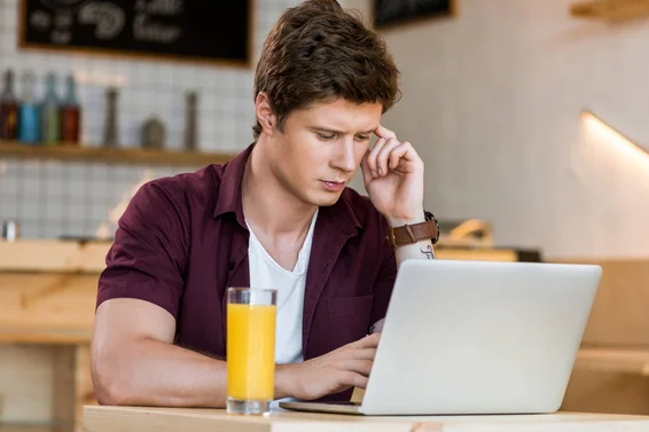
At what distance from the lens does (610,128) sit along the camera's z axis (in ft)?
12.1

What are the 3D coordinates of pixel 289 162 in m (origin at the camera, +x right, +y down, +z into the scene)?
(-0.05, -0.08, 1.72)

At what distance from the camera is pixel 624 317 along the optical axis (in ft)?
11.7

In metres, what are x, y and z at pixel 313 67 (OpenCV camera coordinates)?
(-0.02, -0.22, 1.65)

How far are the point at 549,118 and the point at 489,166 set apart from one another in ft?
1.26

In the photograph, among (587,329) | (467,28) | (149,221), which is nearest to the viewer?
(149,221)

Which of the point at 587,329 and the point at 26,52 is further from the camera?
the point at 26,52

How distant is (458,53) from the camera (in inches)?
177

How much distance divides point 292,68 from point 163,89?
3523 millimetres

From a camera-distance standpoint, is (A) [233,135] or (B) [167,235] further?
(A) [233,135]

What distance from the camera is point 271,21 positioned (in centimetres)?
535

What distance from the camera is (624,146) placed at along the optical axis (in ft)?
12.0

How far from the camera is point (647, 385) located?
3.19 m

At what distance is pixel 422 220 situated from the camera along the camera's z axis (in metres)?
1.81

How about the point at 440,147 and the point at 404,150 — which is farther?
the point at 440,147

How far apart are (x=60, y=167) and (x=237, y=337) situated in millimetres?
3893

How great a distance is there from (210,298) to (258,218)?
0.18 metres

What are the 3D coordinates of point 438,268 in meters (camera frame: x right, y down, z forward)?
(0.13, 0.06, 1.23)

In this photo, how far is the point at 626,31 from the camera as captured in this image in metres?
3.63

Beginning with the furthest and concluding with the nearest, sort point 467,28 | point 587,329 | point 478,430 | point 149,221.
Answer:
point 467,28 > point 587,329 > point 149,221 > point 478,430

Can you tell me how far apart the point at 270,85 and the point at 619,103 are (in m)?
2.19

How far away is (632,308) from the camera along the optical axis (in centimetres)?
355

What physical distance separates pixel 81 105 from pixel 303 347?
11.3 ft
